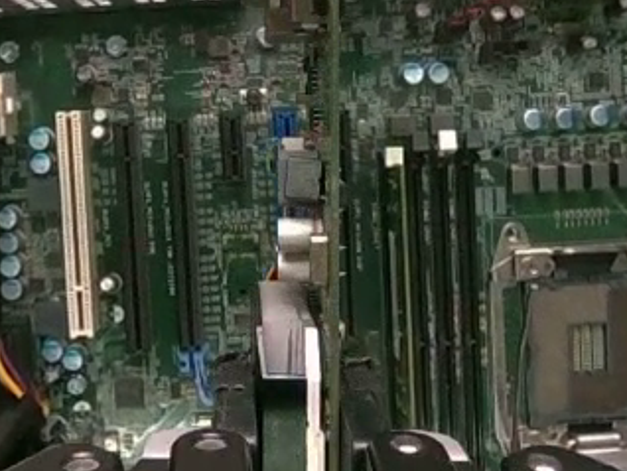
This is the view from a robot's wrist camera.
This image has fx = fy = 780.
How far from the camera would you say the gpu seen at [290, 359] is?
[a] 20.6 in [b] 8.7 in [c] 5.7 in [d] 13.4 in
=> [c]
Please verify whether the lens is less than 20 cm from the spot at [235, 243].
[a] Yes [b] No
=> [b]
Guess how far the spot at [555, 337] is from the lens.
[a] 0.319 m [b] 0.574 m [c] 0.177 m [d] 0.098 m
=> [a]
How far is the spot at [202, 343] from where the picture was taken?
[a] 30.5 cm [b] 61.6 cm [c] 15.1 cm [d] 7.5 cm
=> [a]
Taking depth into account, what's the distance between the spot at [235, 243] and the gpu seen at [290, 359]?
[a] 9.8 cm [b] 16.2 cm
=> [b]
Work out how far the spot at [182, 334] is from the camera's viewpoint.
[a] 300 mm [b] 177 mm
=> [a]
